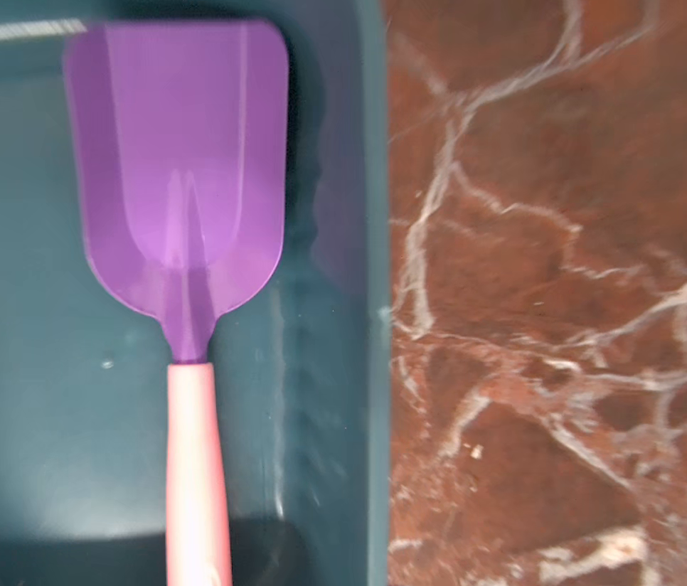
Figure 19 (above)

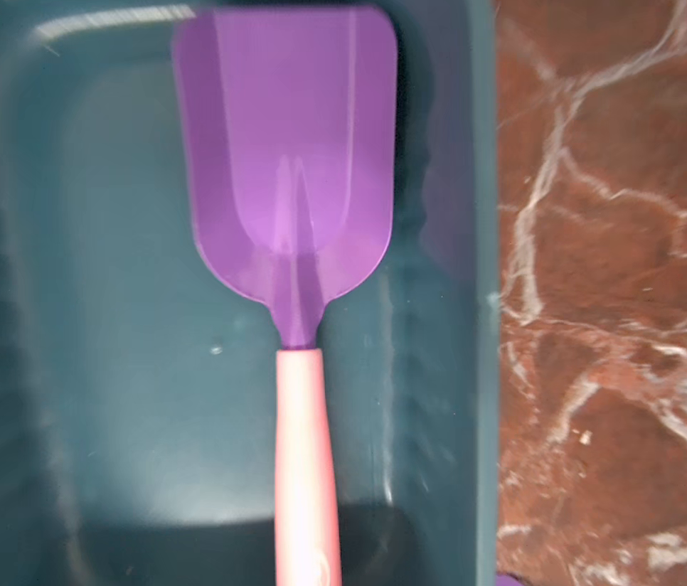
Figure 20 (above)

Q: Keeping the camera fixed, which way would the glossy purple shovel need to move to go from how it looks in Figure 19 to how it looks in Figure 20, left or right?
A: right
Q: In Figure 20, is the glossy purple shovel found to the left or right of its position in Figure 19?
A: right
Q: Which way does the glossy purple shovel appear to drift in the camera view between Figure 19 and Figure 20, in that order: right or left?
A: right
